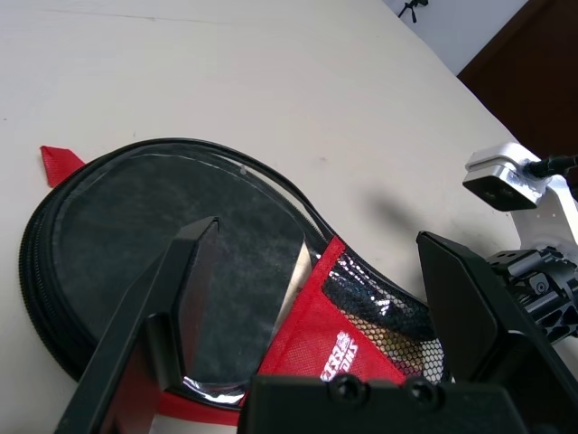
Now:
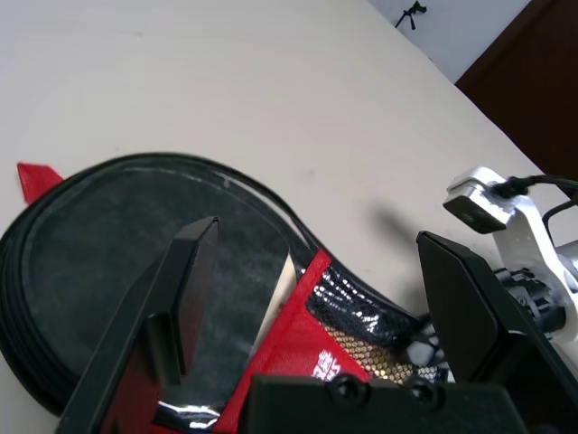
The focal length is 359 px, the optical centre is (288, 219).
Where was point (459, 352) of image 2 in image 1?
on the gripper
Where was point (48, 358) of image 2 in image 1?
[82, 334]
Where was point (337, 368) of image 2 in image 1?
[354, 348]
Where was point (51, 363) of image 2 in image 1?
[84, 339]
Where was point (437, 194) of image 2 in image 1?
[443, 185]
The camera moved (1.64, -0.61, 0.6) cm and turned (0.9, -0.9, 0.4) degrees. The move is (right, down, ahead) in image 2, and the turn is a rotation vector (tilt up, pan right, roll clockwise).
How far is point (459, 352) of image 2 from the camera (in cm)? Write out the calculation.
Same point in image 1: it moves with the camera, so can't triangulate
Depth ≈ 9.6 cm
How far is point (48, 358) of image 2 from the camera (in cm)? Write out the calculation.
Same point in image 1: (82, 334)
Lens distortion: small
With the camera's turn undone = (82, 334) rotated by (-0.9, 0.9, -0.4) degrees = (89, 341)
Parallax in x = 89 − 48 = 41 px
Pixels from centre = 89 − 288 = -199 px
Depth = (focal length × move right − pixels from centre × move ahead) / parallax = (359 × 1.64 − (-199) × 0.6) / 41 = (588.76 − (-119.4)) / 41 = 708.16 / 41 = 17.3 cm
